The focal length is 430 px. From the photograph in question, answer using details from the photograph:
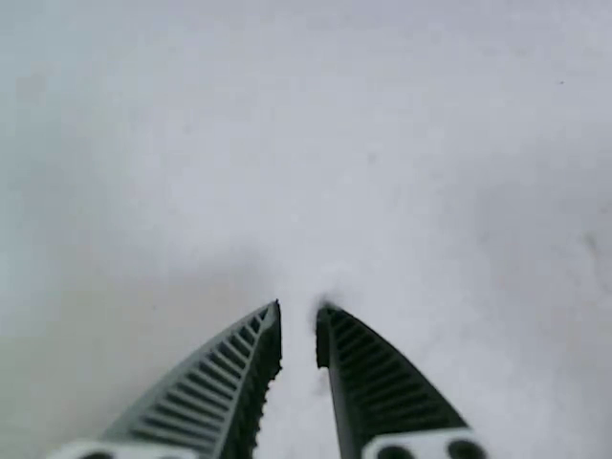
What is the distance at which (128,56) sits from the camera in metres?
0.189

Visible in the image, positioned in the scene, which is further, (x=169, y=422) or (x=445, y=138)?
(x=445, y=138)

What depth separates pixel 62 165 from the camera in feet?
0.570

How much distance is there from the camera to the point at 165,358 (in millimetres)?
155

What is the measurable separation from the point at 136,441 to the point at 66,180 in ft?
0.410

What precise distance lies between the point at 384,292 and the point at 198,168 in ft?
0.290

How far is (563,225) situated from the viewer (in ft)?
0.578

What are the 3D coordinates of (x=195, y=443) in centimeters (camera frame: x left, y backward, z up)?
(1.8, -7.9, -4.0)

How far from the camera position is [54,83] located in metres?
0.185

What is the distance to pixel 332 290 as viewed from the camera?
0.165m

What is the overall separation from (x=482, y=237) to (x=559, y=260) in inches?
1.23

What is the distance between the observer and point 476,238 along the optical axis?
173 millimetres

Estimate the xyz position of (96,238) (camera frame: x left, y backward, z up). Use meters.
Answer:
(0.076, -0.166, -0.006)

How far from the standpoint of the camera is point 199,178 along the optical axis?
6.87 inches

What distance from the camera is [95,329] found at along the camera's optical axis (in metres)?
0.157

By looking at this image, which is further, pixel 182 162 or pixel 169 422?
pixel 182 162

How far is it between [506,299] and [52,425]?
16.9 centimetres

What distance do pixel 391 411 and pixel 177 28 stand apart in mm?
180

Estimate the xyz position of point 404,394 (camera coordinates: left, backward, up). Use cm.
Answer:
(-2.3, -9.1, -3.6)

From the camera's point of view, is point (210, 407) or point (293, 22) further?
point (293, 22)
